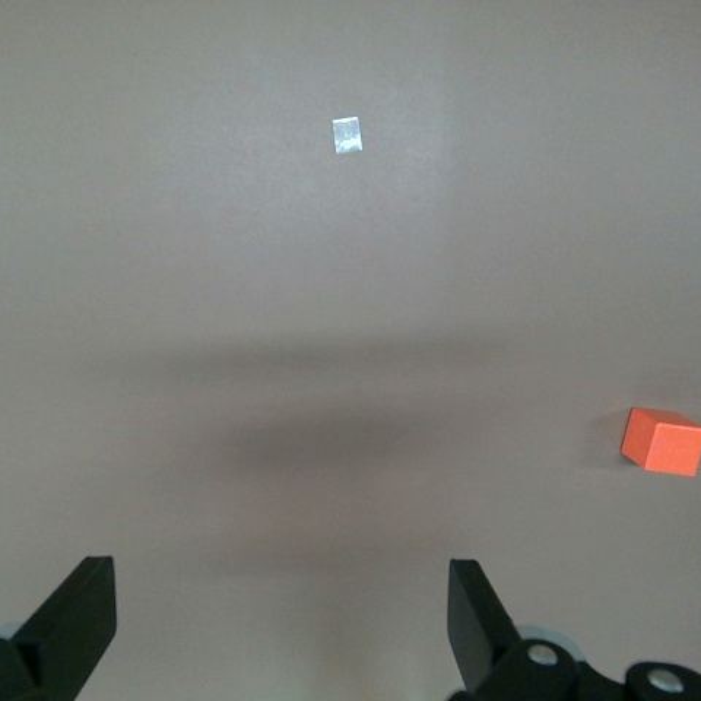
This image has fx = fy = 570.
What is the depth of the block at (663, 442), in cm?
55.1
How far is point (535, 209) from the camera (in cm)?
53.0
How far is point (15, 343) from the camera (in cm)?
56.2
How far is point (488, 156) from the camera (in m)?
0.520
